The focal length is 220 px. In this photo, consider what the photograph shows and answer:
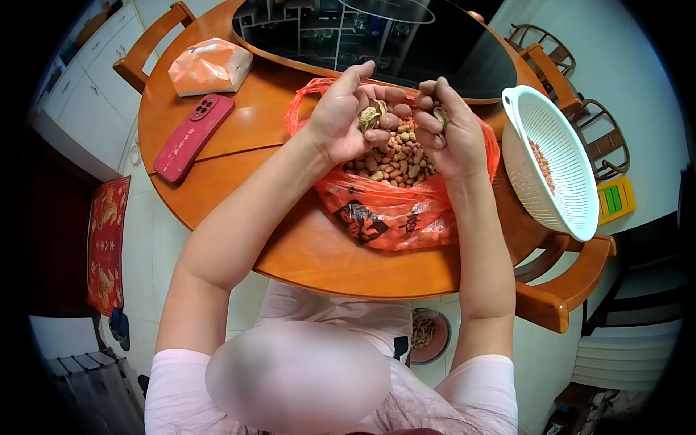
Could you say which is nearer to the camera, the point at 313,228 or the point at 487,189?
the point at 487,189

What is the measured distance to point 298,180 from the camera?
8.41 inches

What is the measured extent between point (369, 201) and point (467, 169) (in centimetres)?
12.0

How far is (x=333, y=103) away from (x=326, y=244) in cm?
16.6

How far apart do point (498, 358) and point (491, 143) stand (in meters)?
0.279

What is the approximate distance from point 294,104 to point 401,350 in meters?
0.507

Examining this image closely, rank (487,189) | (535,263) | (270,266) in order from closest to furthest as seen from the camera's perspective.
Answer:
(487,189) → (270,266) → (535,263)

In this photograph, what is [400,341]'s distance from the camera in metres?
0.460

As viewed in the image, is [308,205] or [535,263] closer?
[308,205]

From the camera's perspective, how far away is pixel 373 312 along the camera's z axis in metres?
0.514

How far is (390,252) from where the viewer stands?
28.5cm

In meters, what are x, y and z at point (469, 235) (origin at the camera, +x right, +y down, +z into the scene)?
(0.134, 0.018, 0.235)

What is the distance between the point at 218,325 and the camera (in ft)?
0.626

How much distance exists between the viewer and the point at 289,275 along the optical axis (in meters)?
0.259

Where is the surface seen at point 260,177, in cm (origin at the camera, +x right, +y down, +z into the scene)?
(-9.2, -4.3, 20.1)

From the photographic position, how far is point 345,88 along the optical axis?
186mm

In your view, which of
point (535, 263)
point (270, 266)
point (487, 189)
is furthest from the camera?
point (535, 263)

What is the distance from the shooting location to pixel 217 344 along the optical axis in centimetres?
17.9

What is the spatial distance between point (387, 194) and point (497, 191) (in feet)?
0.766

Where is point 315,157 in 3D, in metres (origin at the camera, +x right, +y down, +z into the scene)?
(-0.039, -0.063, 0.210)

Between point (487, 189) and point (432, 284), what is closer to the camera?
point (487, 189)

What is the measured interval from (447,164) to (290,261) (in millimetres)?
217

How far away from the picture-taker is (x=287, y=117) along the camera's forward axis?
251mm
